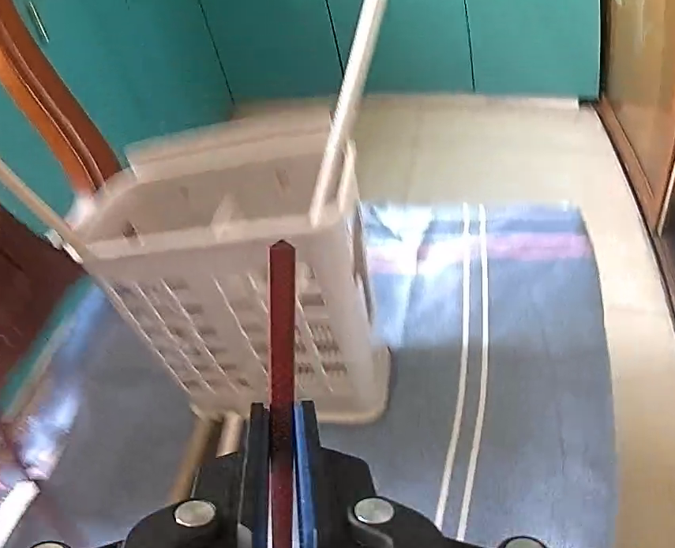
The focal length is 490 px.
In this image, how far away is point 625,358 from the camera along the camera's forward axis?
777mm

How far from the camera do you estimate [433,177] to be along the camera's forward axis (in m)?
1.264

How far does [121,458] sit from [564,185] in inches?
46.68

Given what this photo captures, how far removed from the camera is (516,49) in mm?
1340

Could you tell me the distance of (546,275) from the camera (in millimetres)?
338

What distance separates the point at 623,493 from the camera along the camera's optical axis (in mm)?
609

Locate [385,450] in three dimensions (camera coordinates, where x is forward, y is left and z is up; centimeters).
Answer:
(28.1, -3.1, -10.6)

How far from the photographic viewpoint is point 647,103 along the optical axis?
95.4 centimetres

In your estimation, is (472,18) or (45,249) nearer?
(45,249)

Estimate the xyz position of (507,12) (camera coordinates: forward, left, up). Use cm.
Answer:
(126.0, -53.1, 78.9)

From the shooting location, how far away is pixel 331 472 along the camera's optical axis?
0.308ft

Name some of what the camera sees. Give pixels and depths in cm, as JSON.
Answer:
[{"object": "blue striped cloth", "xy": [513, 351], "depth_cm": 30.2}, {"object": "white slotted utensil basket", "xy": [244, 287], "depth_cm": 23.2}]

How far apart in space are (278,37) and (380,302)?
1.416 m

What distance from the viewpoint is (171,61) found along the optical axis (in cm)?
132.3

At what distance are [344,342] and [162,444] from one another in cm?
16.0

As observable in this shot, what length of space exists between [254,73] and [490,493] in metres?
1.653

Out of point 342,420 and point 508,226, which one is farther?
point 508,226

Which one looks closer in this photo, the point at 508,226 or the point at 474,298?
the point at 474,298
